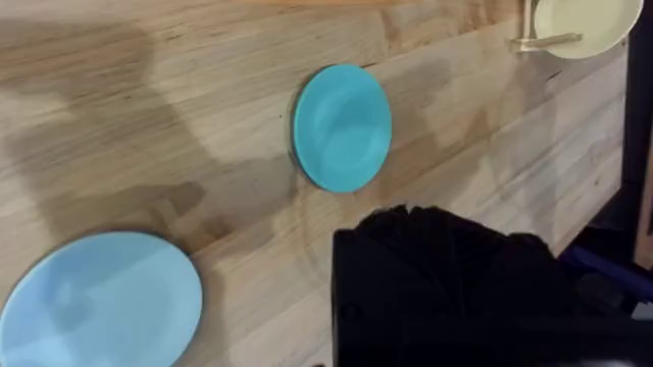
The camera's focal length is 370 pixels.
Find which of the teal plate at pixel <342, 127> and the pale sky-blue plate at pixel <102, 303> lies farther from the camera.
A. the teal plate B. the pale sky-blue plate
A
